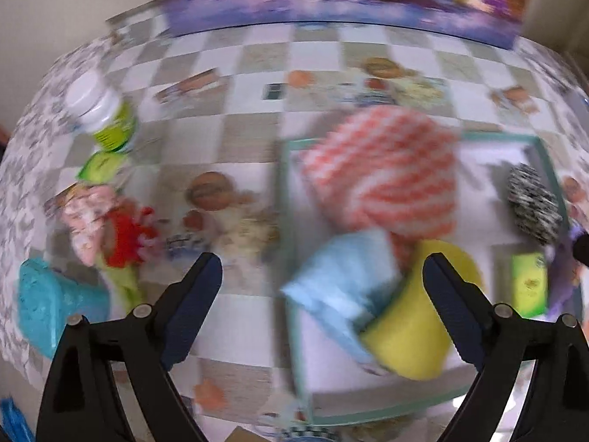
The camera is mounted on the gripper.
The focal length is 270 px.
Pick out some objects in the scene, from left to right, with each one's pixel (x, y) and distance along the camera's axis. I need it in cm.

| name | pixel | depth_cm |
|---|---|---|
| red toy | [129, 239] | 18.8 |
| white tray | [333, 389] | 16.6 |
| light blue cloth | [349, 281] | 16.8 |
| red striped cloth | [391, 168] | 20.6 |
| yellow cloth | [409, 339] | 14.4 |
| yellow green box | [529, 273] | 17.7 |

